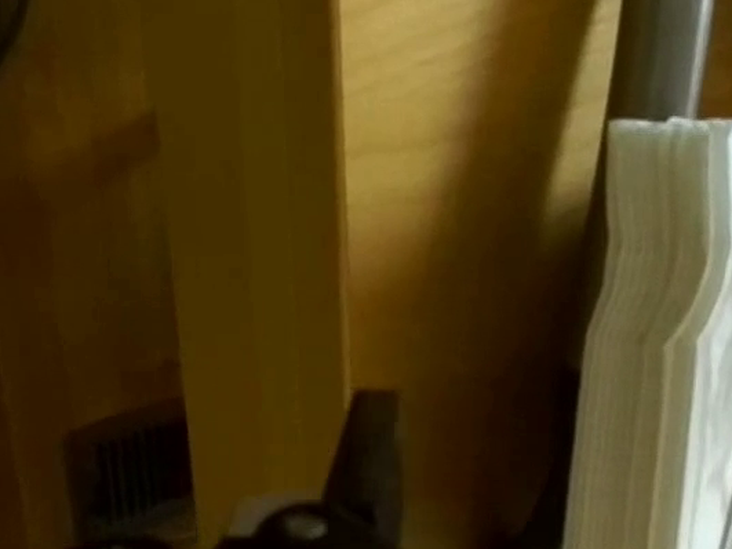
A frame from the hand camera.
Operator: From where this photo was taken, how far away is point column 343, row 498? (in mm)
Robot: 126 millimeters
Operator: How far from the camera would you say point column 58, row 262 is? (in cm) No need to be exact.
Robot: 96 centimeters
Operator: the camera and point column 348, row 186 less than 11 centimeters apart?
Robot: No
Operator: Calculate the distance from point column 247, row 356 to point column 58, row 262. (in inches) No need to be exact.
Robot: 30 inches
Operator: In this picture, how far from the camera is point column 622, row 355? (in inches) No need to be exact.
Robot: 8 inches
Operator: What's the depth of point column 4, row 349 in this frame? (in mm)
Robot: 955 millimeters
